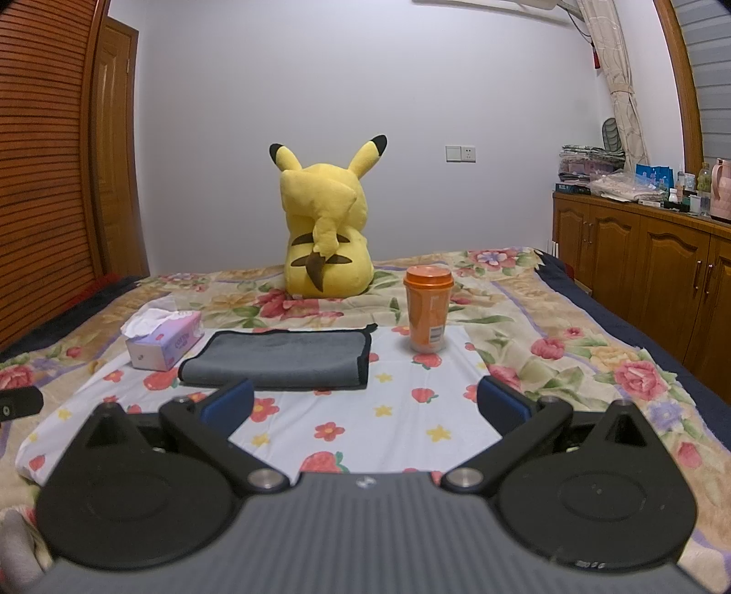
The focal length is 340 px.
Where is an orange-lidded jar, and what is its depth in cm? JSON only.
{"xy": [430, 285], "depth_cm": 49.5}
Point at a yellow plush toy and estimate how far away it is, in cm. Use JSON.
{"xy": [323, 198], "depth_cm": 75.6}
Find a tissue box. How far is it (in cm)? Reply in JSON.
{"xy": [156, 351], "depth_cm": 47.6}
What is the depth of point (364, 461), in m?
0.321
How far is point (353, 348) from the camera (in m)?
0.541
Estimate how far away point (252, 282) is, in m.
1.031
